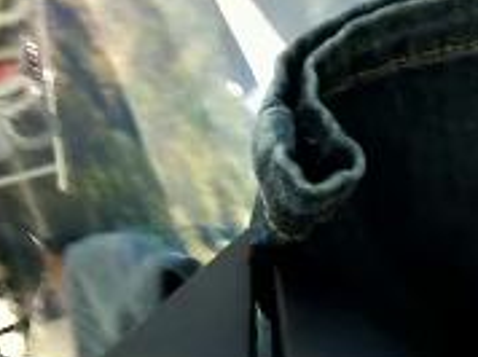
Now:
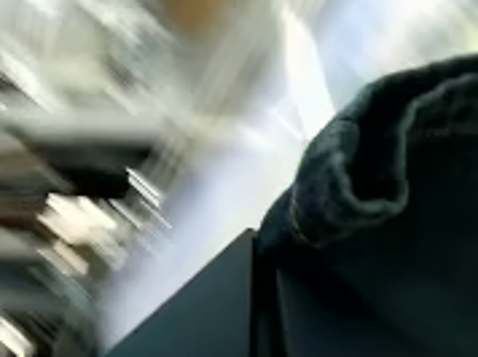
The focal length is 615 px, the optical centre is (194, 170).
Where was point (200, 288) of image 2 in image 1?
on the gripper
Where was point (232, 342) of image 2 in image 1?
on the gripper
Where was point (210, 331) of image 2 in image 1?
on the gripper
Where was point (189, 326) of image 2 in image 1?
on the gripper
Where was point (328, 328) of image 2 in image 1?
on the gripper
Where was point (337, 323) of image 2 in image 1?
on the gripper
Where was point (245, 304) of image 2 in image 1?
on the gripper
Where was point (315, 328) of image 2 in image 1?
on the gripper
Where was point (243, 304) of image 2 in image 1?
on the gripper
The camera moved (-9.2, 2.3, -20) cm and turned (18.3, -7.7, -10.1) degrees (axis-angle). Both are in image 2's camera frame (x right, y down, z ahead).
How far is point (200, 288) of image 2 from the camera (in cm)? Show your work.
Same point in image 1: it moves with the camera, so can't triangulate
Depth ≈ 12.6 cm
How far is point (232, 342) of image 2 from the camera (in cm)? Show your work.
Same point in image 1: it moves with the camera, so can't triangulate
Depth ≈ 10.5 cm
